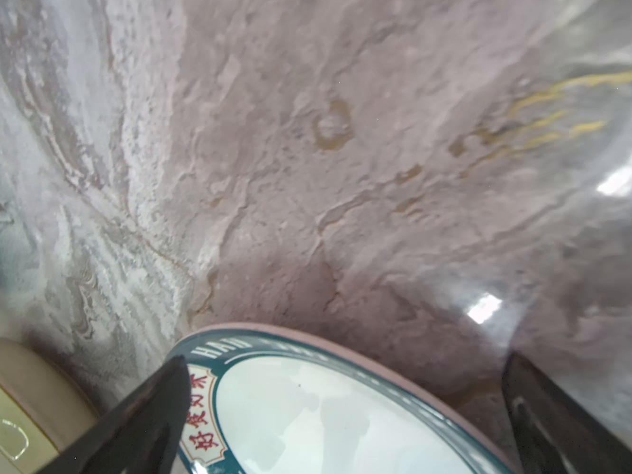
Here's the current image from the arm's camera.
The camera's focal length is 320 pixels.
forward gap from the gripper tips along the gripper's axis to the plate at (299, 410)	0.021 m
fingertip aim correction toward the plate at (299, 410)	0.018 m to the left and 0.052 m down
